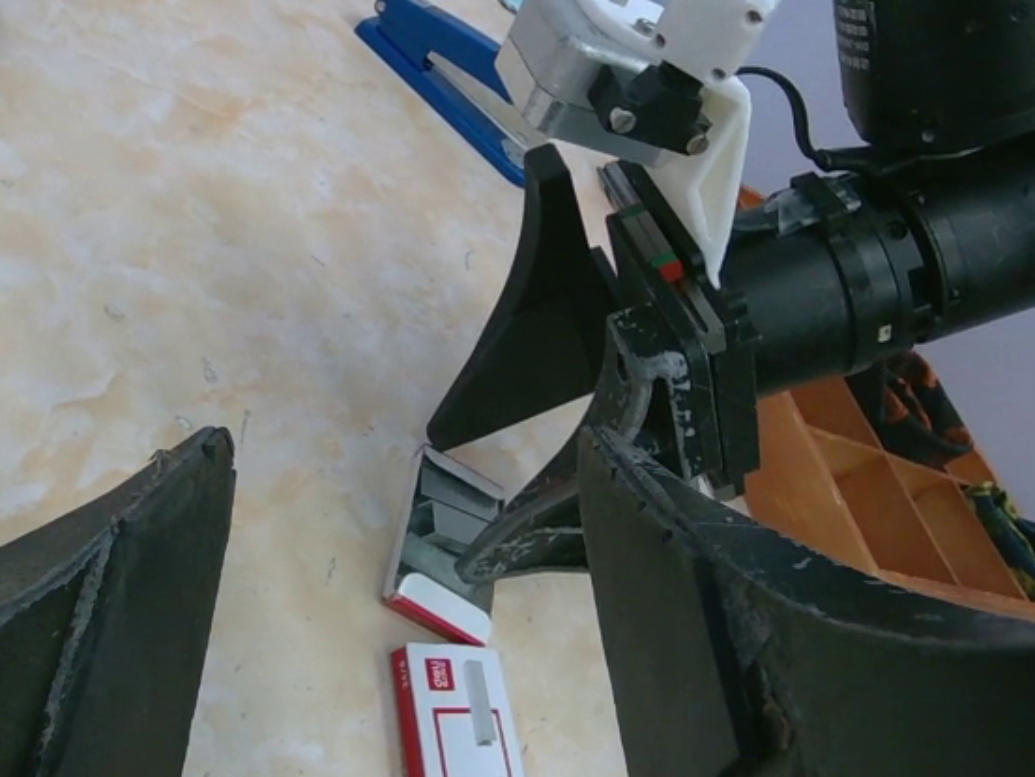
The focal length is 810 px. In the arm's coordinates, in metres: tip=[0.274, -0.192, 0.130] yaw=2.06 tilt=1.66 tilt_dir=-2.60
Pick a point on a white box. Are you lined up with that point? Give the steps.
White box: pixel (451, 699)
Going straight down, the gripper lands at: (171, 678)
Gap right in the image ≈ 0.085 m
Gap up in the image ≈ 0.009 m, after correcting for the viewing angle (in raw pixels, the point is below the landing spot)
Image right, in the arm's axes = (cos(yaw), sin(yaw)) = (cos(2.06), sin(2.06)) = (-0.470, 0.883)
Image up, in the arm's axes = (-sin(yaw), cos(yaw)) = (-0.883, -0.470)
Move = gap right × image right + gap up × image up = 0.085 × (-0.470, 0.883) + 0.009 × (-0.883, -0.470) = (-0.048, 0.071) m
New position = tip + move = (0.274, -0.192) + (-0.048, 0.071) = (0.226, -0.121) m
Distance to move = √((-0.048)² + 0.071²) = 0.086 m
Lined up (within 0.02 m)? 0.086 ≥ 0.02, so no
